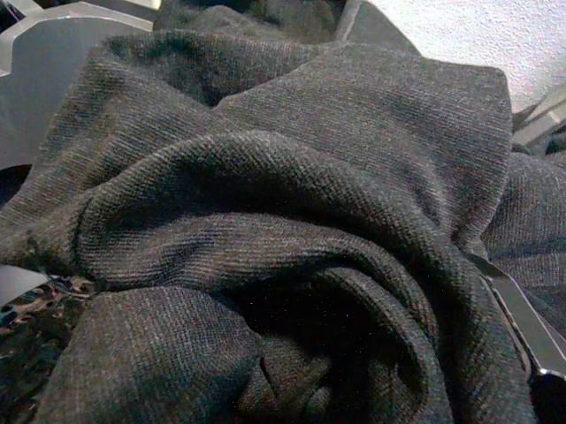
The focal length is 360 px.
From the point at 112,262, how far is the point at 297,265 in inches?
1.30

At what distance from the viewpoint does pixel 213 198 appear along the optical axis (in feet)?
0.22

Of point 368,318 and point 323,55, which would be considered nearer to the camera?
point 368,318

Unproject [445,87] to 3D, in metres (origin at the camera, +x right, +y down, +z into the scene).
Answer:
(0.036, -0.029, 0.083)

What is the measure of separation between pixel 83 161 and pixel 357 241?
6.0 centimetres

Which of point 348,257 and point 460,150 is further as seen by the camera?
point 460,150

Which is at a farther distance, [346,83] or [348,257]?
[346,83]

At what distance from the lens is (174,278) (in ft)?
0.21

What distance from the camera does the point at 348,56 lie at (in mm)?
90

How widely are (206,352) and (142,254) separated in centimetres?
2.1

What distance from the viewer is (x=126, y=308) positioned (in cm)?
6.1

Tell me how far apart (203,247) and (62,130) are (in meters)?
0.05

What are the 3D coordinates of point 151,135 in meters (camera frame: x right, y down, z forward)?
(-0.028, -0.016, 0.073)

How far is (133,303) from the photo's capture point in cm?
6.2

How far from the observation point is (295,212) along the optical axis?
0.07 metres

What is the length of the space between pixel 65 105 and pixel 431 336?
9.1cm

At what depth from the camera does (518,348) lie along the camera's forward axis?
0.06 m

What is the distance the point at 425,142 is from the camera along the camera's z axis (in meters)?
0.08

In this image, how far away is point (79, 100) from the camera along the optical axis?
0.269 ft

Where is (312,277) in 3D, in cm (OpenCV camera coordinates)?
(0.4, 1.2, 6.3)

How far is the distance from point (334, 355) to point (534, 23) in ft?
1.61
